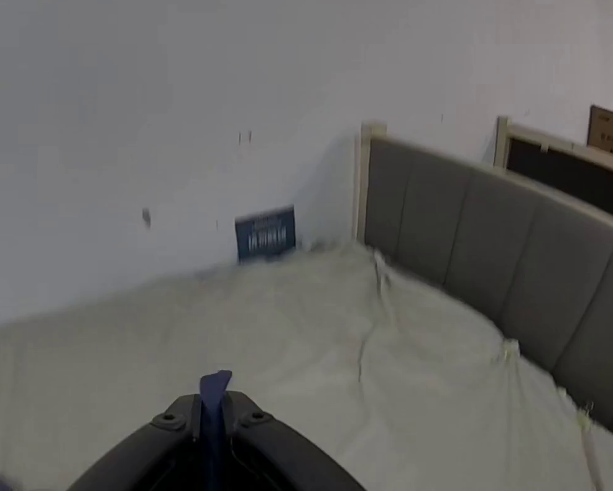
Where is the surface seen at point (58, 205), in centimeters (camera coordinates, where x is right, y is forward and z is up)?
(-54.6, 64.7, 9.2)

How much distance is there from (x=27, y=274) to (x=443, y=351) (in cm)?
92.5

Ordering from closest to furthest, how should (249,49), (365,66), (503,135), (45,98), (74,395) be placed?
1. (74,395)
2. (45,98)
3. (249,49)
4. (365,66)
5. (503,135)

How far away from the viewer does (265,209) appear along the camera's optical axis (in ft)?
3.064

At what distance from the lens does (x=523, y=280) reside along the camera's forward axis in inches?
22.60

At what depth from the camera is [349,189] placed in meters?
1.048

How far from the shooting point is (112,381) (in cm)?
53.1

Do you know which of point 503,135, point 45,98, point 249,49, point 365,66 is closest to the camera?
point 45,98

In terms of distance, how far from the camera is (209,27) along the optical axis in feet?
2.206

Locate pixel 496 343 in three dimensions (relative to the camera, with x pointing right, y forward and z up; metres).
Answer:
(0.362, 0.597, -0.175)

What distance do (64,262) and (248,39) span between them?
2.282 feet

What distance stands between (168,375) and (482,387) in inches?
21.37

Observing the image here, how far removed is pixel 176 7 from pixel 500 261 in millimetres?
829

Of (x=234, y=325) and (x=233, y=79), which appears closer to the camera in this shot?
(x=234, y=325)

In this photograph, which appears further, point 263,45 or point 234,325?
point 263,45

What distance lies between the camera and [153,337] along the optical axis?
2.107 feet

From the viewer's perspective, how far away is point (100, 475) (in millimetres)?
54

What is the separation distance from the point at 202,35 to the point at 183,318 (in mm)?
630

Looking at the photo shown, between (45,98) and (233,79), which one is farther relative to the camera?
(233,79)

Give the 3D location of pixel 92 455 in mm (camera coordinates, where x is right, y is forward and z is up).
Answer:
(-298, 396, -320)

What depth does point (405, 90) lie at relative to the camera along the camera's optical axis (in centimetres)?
101.5

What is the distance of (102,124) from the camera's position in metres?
0.638

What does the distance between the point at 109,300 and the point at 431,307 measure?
2.392 feet
